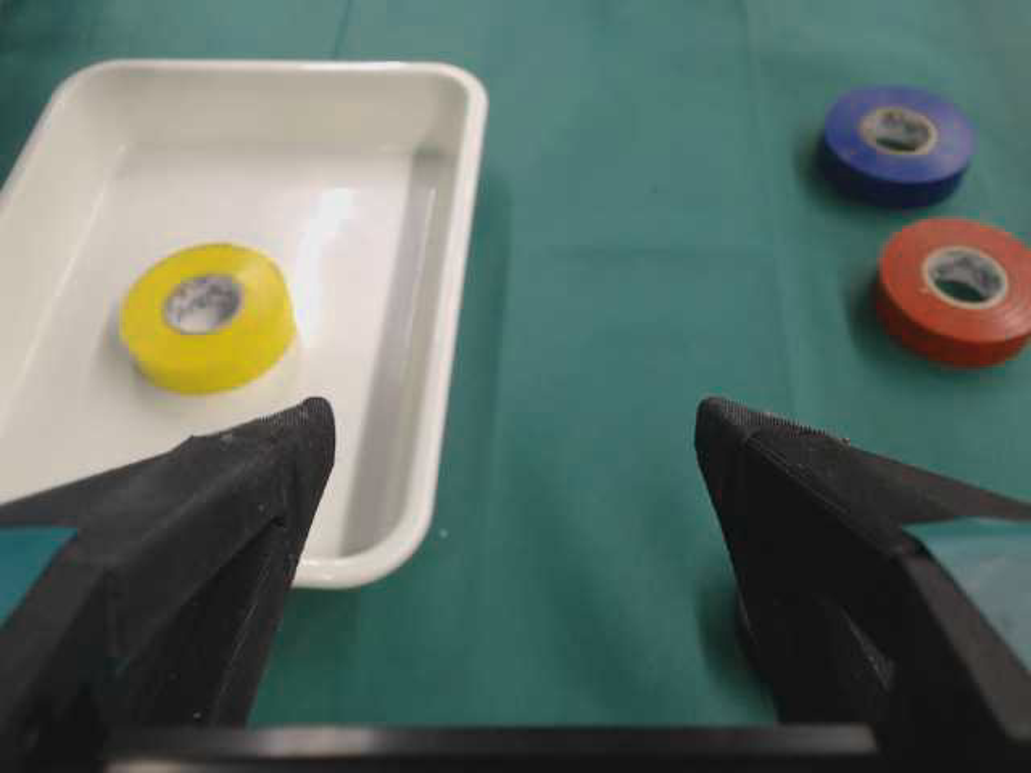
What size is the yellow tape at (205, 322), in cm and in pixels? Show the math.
Real span ≈ 7.3 cm
Edges: (134, 355), (282, 281)
Span in pixels = √((282 - 134)² + (355 - 281)²) = 165 px
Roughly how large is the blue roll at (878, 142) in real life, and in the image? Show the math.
Real span ≈ 7.1 cm
Edges: (825, 129), (967, 164)
Span in pixels = √((967 - 825)² + (164 - 129)²) = 146 px
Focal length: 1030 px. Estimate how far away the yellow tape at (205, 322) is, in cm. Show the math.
Depth = focal length · real span / span in pixels = 1030 · 7.3 / 165 = 45.6 cm
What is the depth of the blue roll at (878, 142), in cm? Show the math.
Depth = focal length · real span / span in pixels = 1030 · 7.1 / 146 = 50.1 cm
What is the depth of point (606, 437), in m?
0.441
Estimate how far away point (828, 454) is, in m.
0.129
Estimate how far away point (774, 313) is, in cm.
47.9
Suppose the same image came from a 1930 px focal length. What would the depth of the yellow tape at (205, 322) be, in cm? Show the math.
Depth = focal length · real span / span in pixels = 1930 · 7.3 / 165 = 85.4 cm
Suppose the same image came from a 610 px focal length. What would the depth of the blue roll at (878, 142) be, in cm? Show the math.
Depth = focal length · real span / span in pixels = 610 · 7.1 / 146 = 29.7 cm
